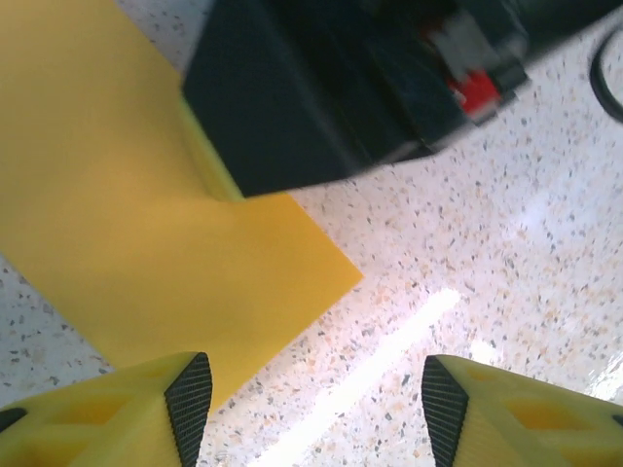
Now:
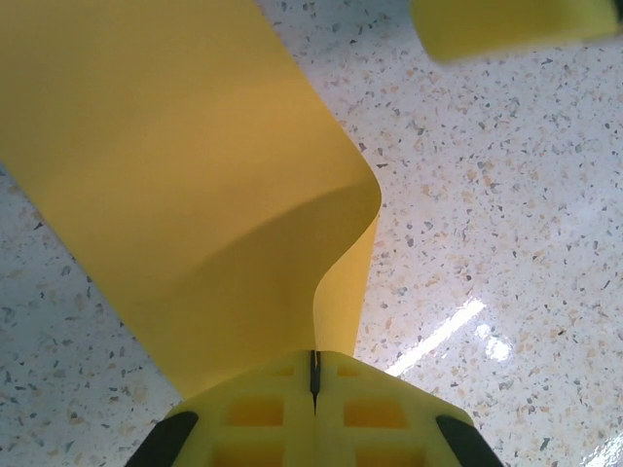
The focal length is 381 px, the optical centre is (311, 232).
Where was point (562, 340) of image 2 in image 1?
[416, 290]
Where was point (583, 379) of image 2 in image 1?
[437, 323]
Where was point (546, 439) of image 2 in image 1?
[407, 375]
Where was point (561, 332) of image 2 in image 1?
[414, 284]
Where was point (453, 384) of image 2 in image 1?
[320, 333]
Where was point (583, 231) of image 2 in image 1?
[429, 198]
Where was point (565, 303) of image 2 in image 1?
[416, 259]
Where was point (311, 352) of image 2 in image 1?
on the gripper
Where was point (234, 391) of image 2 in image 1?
on the gripper
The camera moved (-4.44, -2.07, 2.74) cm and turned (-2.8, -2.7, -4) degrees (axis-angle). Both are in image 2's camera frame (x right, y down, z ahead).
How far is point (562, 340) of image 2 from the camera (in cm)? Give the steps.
Match in image 1: (416, 290)
Lens distortion: small
With the camera's turn undone = (416, 290) rotated by (2.8, 2.7, 4) degrees = (431, 280)
Parallax in x = 431 − 562 = -131 px
Pixels from centre = 431 − 311 = 120 px
Depth = (focal length × move right − pixels from centre × move ahead) / parallax = (381 × (-4.44) − 120 × 2.74) / (-131) = (-1691.64 − 328.8) / (-131) = -2020.44 / (-131) = 15.4 cm
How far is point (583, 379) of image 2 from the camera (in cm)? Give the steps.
Match in image 1: (437, 323)
Lens distortion: small
With the camera's turn undone = (437, 323) rotated by (2.8, 2.7, 4) degrees = (450, 314)
Parallax in x = 450 − 583 = -133 px
Pixels from centre = 450 − 311 = 139 px
Depth = (focal length × move right − pixels from centre × move ahead) / parallax = (381 × (-4.44) − 139 × 2.74) / (-133) = (-1691.64 − 380.86) / (-133) = -2072.5 / (-133) = 15.6 cm
